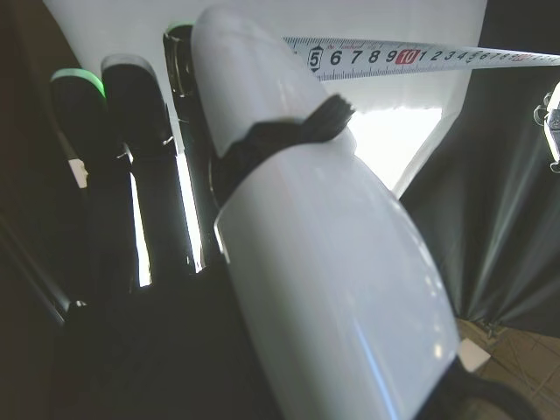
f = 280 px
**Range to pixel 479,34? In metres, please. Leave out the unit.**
0.431

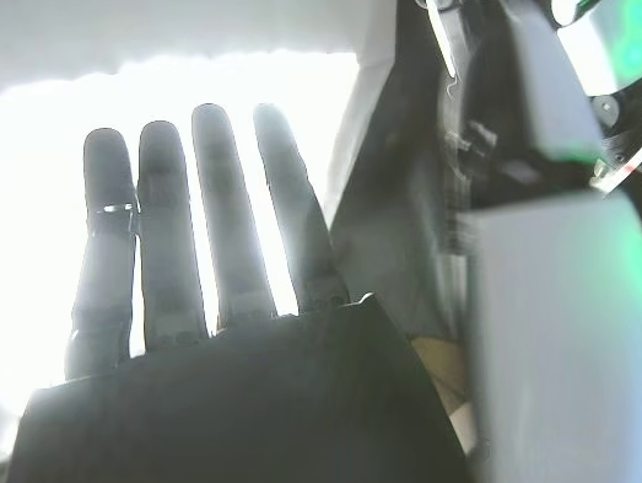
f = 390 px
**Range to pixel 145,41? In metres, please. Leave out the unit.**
0.334

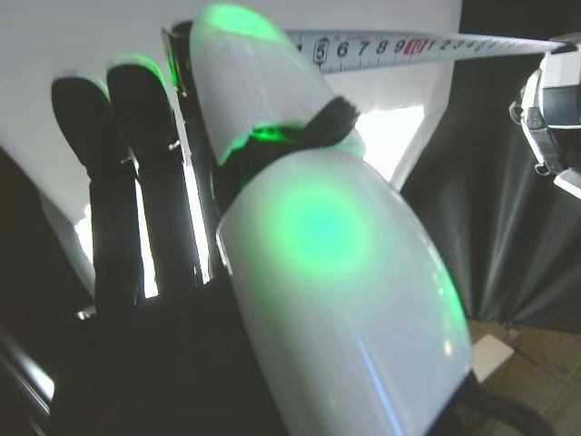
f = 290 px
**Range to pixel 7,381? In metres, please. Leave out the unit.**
0.361

